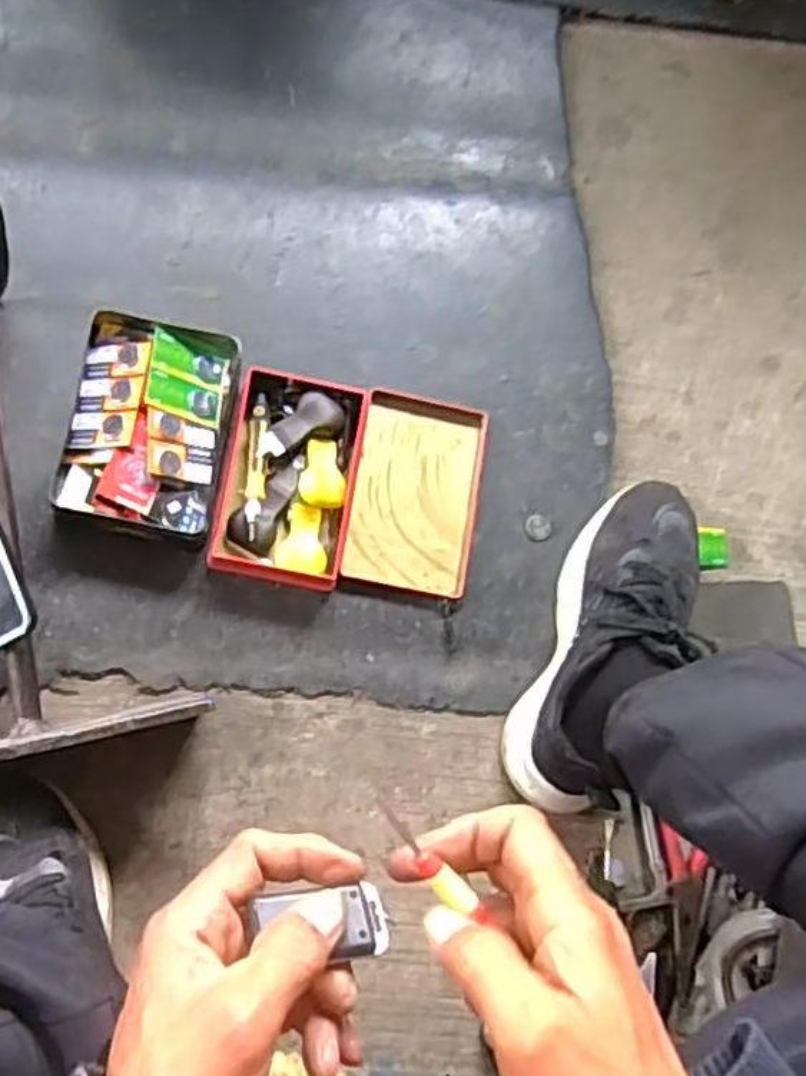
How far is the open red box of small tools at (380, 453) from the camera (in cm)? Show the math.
Edges: (223, 469), (477, 513)
Physical size ≈ 20.5 cm
Size in pixels = √((477 - 223)² + (513 - 469)²) = 258 px
Focal length ≈ 920 px
Depth = focal length × physical size / size in pixels = 920 × 20.5 / 258 = 73.1 cm
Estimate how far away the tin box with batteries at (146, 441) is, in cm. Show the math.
Edges: (174, 323), (131, 531)
Physical size ≈ 16.4 cm
Size in pixels = √((174 - 131)² + (531 - 323)²) = 212 px
Depth = focal length × physical size / size in pixels = 920 × 16.4 / 212 = 71.2 cm
